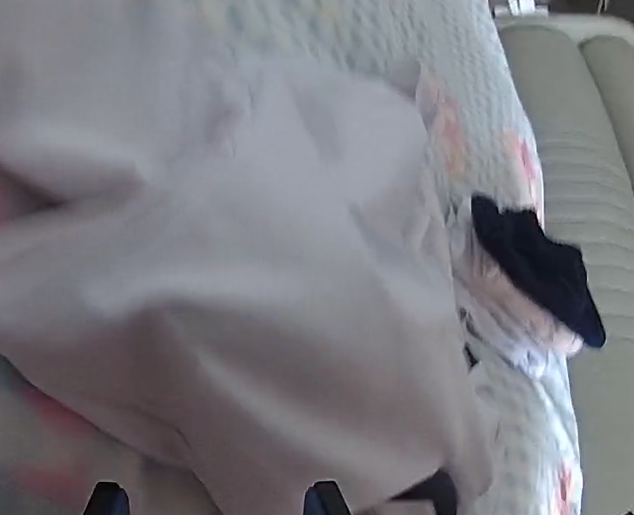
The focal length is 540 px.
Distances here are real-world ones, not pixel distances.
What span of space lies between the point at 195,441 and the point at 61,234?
64mm

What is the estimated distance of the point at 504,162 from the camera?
811mm

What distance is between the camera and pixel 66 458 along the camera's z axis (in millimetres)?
111

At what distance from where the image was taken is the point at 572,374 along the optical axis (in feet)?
2.937

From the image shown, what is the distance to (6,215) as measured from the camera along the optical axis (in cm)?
10.5

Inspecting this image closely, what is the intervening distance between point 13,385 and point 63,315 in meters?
0.021

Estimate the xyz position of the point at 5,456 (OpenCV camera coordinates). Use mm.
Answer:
(-66, 41, 95)

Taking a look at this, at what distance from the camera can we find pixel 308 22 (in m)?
0.324

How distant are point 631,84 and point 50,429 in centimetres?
161.4

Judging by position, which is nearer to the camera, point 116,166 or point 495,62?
point 116,166

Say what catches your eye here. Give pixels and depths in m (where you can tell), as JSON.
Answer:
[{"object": "grey padded headboard", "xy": [624, 305], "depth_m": 0.949}, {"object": "crumpled white garment", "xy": [190, 305]}]

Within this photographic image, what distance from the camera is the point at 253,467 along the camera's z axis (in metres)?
0.137

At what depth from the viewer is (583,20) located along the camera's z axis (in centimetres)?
140.6

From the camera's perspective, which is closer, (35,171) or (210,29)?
(35,171)

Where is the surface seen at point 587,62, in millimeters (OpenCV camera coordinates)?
(814, -600, 1371)

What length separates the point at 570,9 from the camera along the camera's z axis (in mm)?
2103

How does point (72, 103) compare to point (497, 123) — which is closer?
point (72, 103)
